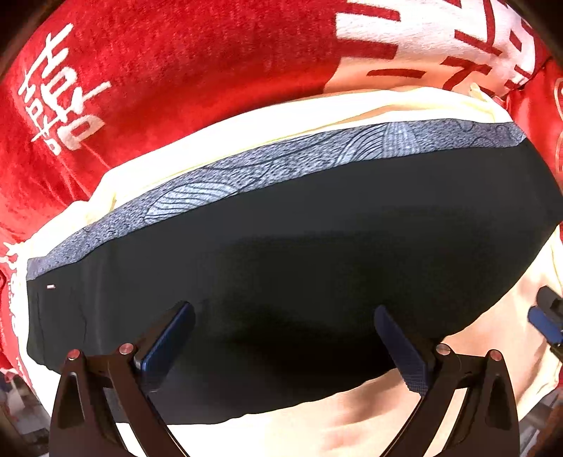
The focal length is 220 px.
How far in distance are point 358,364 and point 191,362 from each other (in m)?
0.114

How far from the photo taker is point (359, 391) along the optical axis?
0.374 feet

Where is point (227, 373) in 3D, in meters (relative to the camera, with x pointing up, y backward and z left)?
(-0.090, -0.122, 0.038)

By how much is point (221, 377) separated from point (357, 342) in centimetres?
9.4

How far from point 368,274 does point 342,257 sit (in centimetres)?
2.1

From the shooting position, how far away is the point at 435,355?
62 millimetres

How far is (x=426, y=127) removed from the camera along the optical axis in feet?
0.520

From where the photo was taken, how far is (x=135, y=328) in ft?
0.448

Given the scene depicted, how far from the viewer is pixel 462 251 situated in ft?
0.419

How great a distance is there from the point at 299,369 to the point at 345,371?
3.0cm

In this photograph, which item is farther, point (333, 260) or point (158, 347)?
point (333, 260)

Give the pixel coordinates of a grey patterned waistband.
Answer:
[246, 179]

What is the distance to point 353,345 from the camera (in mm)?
121

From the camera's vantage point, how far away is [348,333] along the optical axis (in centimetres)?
12.4

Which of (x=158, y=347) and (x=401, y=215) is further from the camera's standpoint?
(x=401, y=215)

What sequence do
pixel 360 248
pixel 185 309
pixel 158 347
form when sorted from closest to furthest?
pixel 158 347
pixel 185 309
pixel 360 248

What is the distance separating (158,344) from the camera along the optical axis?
0.236 feet

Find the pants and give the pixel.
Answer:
(299, 253)

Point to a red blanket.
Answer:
(197, 70)

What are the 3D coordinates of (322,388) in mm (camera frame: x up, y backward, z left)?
(-97, -116, -25)
